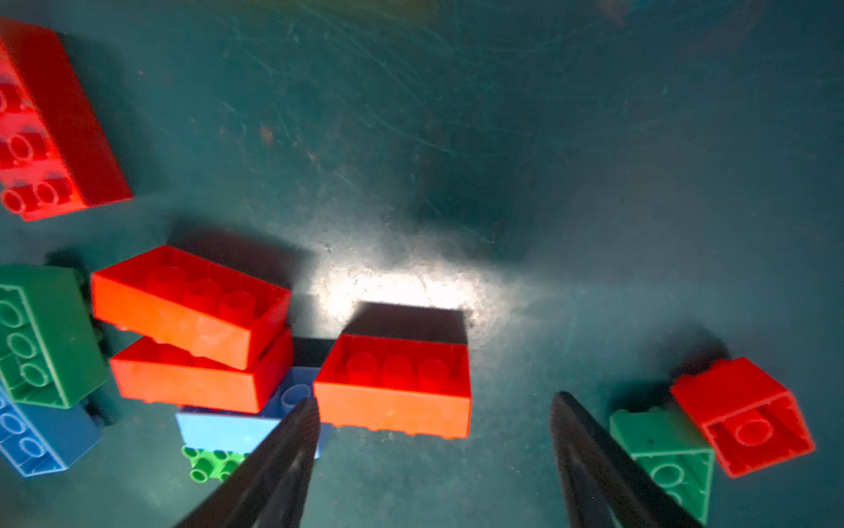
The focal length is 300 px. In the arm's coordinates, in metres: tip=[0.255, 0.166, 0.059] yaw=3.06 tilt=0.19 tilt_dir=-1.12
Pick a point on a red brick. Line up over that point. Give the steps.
Red brick: pixel (392, 393)
Where the gripper would land: (425, 358)
Gap right in the image: about -0.011 m
Gap up in the image: about -0.006 m
Image right, in the arm's axes = (cos(yaw), sin(yaw)) = (cos(3.06), sin(3.06)) = (-0.997, 0.082)
Image up, in the arm's axes = (-sin(yaw), cos(yaw)) = (-0.082, -0.997)
Move = gap right * image right + gap up * image up = -0.011 * (-0.997, 0.082) + (-0.006) * (-0.082, -0.997) = (0.011, 0.005) m
Goal = tip + move = (0.255, 0.166) + (0.011, 0.005) = (0.266, 0.171) m
Distance to move = sqrt(0.011^2 + 0.005^2) = 0.012 m
Already lined up (within 0.02 m)? 0.012 < 0.02, so yes
